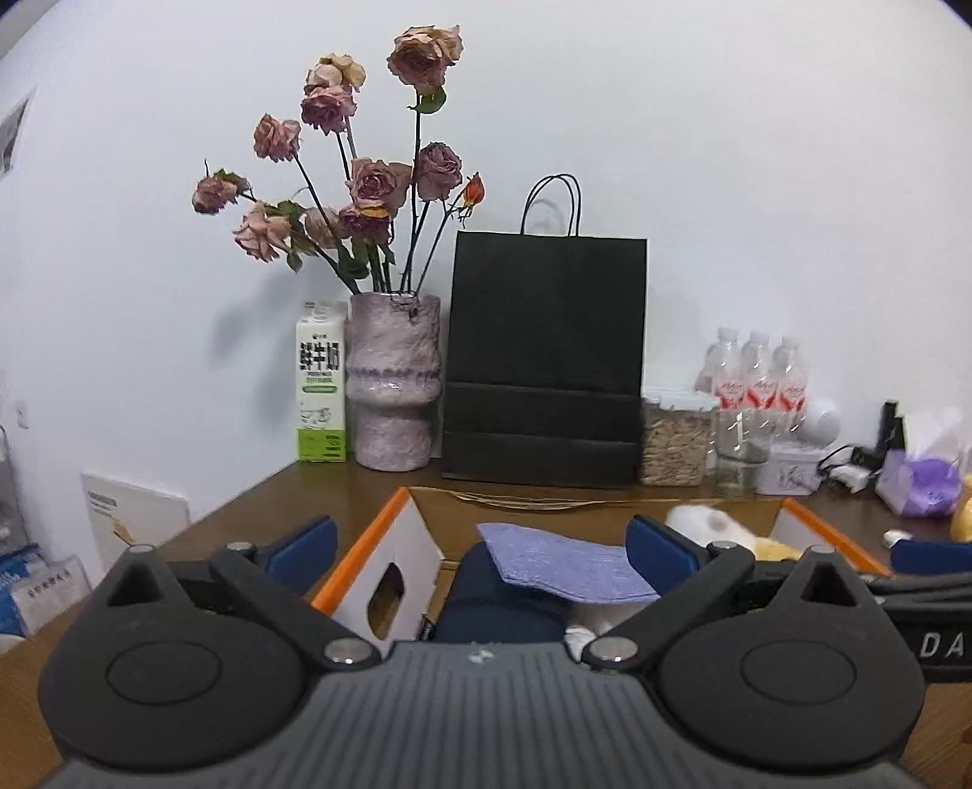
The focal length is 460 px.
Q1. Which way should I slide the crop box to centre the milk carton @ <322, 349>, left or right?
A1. left

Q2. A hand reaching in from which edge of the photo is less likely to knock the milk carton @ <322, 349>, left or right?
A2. right

